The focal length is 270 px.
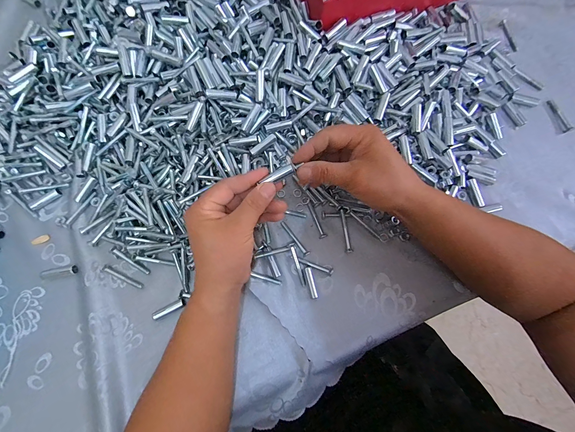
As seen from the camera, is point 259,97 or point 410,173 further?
point 259,97

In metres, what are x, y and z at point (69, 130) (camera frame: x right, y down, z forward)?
(-0.310, -0.122, 0.388)

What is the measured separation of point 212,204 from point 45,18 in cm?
45.7

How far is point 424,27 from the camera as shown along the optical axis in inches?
16.09

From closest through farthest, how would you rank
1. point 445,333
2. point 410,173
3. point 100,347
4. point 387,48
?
1. point 410,173
2. point 100,347
3. point 387,48
4. point 445,333

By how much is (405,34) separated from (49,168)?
544mm

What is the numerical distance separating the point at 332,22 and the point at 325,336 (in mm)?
424

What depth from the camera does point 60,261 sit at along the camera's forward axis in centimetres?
35.4

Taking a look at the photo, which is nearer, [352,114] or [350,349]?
[350,349]

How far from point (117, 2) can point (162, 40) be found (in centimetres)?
10.2

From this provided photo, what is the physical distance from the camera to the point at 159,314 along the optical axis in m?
0.33

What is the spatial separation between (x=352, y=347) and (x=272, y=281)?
0.12 meters

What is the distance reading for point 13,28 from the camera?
0.43m

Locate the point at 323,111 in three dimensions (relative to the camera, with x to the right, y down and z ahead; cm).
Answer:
(4.9, -14.5, 37.9)

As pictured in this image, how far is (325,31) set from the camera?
0.39 metres

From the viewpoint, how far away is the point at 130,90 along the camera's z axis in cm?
37.9

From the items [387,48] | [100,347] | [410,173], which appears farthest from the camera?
[387,48]

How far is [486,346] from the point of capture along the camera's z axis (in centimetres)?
101.0

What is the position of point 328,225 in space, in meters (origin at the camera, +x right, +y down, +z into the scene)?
(0.055, 0.013, 0.365)

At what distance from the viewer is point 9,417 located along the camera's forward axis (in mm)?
313

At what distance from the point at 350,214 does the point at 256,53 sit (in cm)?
25.4

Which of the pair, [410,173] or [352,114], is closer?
[410,173]

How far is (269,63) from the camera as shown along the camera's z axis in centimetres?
38.3
